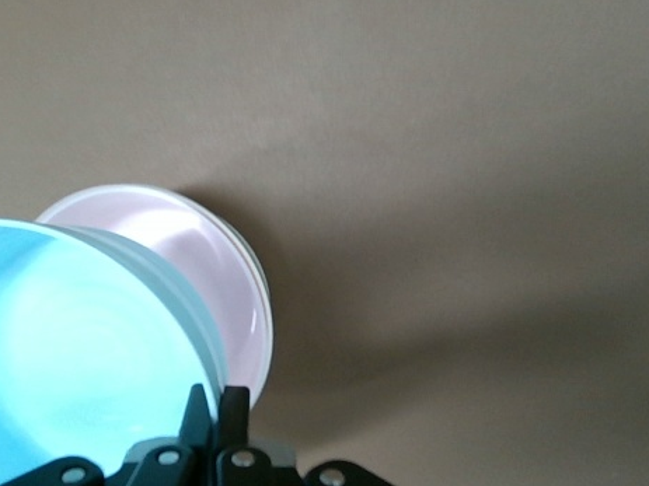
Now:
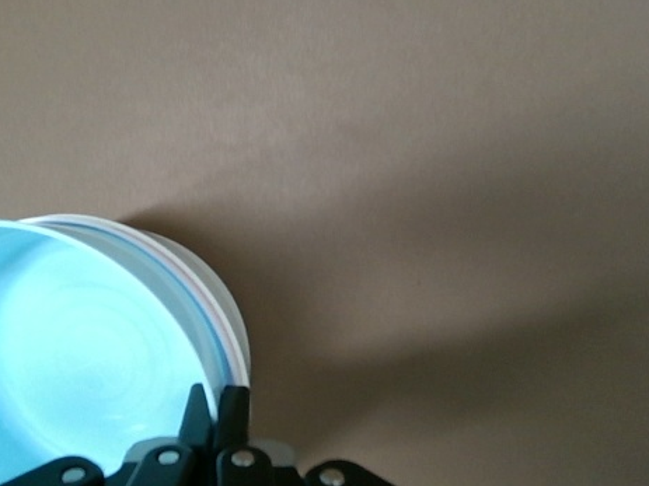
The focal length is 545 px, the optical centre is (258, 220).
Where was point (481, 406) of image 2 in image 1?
[466, 360]
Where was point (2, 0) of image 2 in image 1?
[74, 28]
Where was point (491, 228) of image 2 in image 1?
[474, 215]
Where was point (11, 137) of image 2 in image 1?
[80, 140]
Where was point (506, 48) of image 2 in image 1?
[486, 70]
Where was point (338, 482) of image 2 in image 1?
on the gripper
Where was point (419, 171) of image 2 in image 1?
[416, 169]
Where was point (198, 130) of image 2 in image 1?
[236, 135]
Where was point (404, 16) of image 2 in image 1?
[404, 44]
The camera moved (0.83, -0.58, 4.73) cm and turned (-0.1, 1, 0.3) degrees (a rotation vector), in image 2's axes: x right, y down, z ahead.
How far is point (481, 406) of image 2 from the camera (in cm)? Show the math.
Same point in image 1: (466, 360)
Lens distortion: small
Corrected for the turn = (466, 360) rotated by (0.1, -1, -0.3) degrees = (456, 357)
Shift in y = 357 − 406 = -49 px
Pixels from centre = 357 − 220 = 137 px
Depth = (focal length × move down − pixels from centre × move ahead) ÷ shift = (545 × (-0.58) − 137 × 4.73) ÷ (-49) = (-316.1 − 648.01) ÷ (-49) = -964.11 ÷ (-49) = 19.7 cm
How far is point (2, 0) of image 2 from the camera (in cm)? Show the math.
Same point in image 1: (74, 28)
Lens distortion: small
Corrected for the turn = (74, 28) rotated by (0.1, -1, -0.3) degrees = (62, 27)
Shift in x = 62 − 2 = 60 px
Pixels from centre = 62 − 258 = -196 px
Depth = (focal length × move right − pixels from centre × move ahead) ÷ shift = (545 × 0.83 − (-196) × 4.73) ÷ 60 = (452.35 − (-927.08)) ÷ 60 = 1379.43 ÷ 60 = 23.0 cm
